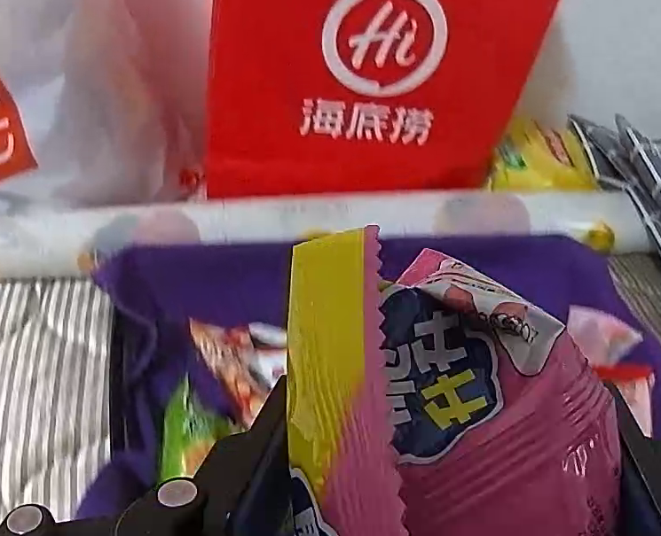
the surface at <302, 81> depth value - 350 millimetres.
the surface at <319, 488> depth value - 81 millimetres.
the surface at <131, 222> depth value - 329 millimetres.
the surface at <281, 348> depth value - 273 millimetres.
the surface at <101, 268> depth value - 307 millimetres.
the surface at <504, 153> depth value - 456 millimetres.
range to the surface at <195, 409> - 215 millimetres.
